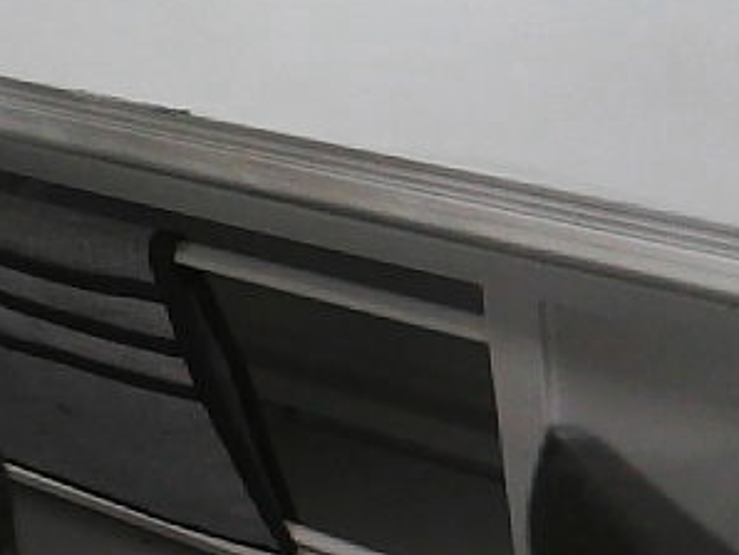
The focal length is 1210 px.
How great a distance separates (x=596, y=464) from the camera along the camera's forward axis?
0.107 metres

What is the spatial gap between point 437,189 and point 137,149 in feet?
0.319

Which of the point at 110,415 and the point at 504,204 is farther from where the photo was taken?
the point at 110,415

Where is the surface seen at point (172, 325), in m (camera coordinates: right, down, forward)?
(-0.085, 0.021, 0.522)

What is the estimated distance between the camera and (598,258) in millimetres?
320

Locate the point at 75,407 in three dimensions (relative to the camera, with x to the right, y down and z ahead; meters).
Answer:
(-0.156, 0.069, 0.640)

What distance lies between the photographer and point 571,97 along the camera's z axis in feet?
1.024

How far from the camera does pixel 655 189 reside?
12.29 inches

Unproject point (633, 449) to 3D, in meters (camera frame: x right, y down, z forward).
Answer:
(0.098, 0.064, 0.469)

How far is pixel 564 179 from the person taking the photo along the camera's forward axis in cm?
32.1

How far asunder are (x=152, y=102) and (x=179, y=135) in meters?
0.014

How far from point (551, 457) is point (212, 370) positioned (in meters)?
0.449

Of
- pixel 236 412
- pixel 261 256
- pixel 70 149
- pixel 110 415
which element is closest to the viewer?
pixel 70 149

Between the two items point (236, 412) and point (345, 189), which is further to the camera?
point (236, 412)

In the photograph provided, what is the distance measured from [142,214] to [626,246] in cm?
22.5

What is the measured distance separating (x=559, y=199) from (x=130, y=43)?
0.137m

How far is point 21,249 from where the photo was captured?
523 mm

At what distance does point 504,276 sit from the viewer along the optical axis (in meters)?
0.362

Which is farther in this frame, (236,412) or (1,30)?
(236,412)

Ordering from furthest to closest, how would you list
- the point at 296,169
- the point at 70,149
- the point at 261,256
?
1. the point at 261,256
2. the point at 70,149
3. the point at 296,169

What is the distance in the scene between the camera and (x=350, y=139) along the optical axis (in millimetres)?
342

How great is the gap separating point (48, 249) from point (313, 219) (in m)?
0.195

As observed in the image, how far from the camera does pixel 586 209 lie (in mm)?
320
